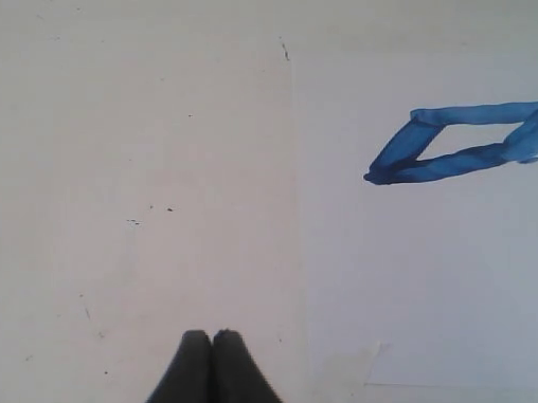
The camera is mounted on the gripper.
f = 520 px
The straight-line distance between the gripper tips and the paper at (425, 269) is 20 cm.
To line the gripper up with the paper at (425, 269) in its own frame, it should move 12 cm right and 5 cm down.
